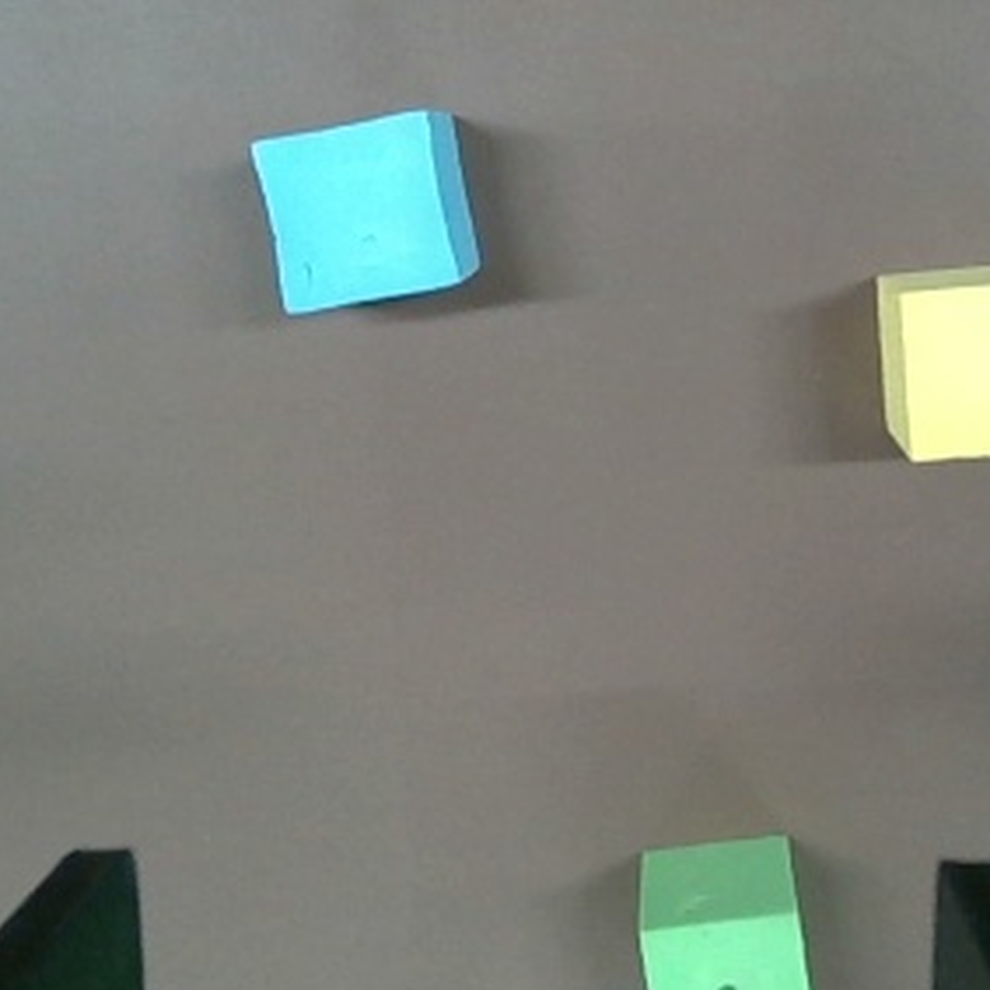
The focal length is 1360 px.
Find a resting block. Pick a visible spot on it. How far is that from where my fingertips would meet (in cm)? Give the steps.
Where the fingertips would meet: at (549, 890), depth ≈ 16.4 cm
Resting block: at (718, 914), depth ≈ 51.5 cm
Ahead = object depth − fingertip depth = 51.5 − 16.4 = 35.1 cm
Right of the fingertips ≈ 4.1 cm
Down from the fingertips ≈ 13.8 cm
Total distance = √(ahead² + right² + down²) = √(35.1² + 4.1² + 13.8²) = 37.9 cm
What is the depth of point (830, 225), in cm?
51.9
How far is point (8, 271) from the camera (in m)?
0.530
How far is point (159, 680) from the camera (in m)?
0.558
